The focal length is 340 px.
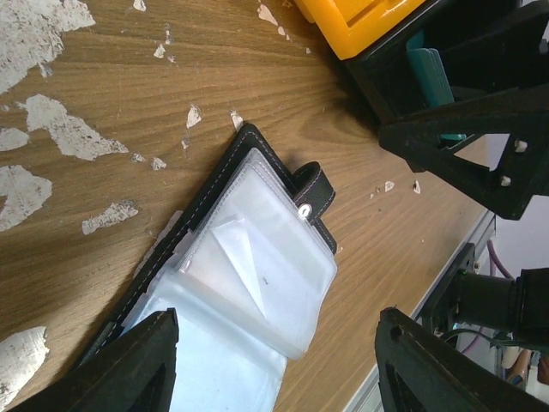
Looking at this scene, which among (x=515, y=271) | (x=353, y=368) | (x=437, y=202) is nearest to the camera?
(x=353, y=368)

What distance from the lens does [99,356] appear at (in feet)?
0.218

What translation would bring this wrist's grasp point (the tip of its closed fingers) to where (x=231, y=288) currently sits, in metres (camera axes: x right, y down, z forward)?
(-0.018, -0.002, 0.042)

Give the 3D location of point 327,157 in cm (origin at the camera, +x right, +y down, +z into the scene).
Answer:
(3.4, -3.2, 21.0)

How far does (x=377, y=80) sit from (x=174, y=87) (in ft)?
0.389

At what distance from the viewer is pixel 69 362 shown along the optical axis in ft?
0.350

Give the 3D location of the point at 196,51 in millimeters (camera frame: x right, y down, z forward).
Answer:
(-31, -64, 135)

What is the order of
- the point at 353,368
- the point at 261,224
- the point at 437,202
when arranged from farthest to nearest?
the point at 437,202, the point at 353,368, the point at 261,224

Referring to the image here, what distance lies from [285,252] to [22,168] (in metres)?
0.107

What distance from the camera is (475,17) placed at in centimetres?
19.4

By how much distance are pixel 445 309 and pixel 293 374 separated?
26.8 cm

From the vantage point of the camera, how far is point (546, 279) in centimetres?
34.8

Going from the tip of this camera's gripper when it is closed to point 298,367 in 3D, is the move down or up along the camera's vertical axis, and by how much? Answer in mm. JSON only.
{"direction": "down", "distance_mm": 60}

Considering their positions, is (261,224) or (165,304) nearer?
(165,304)

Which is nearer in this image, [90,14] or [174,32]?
[90,14]

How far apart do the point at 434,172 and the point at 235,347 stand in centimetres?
13.4

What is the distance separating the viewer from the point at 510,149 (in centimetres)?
15.1

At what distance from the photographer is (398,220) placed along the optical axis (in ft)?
0.983

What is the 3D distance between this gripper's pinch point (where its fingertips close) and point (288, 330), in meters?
0.074

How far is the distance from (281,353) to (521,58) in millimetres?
204

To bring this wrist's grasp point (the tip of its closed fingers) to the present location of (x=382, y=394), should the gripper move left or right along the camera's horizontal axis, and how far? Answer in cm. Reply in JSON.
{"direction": "right", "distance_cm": 2.9}

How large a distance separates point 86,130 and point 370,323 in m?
0.241

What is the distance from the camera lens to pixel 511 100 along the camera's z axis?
14.0 centimetres

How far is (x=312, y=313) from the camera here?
181 millimetres

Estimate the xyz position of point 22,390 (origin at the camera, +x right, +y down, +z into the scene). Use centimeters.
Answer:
(-7.4, 5.3, 9.8)

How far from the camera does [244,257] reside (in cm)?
14.2

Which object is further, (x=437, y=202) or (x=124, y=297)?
(x=437, y=202)
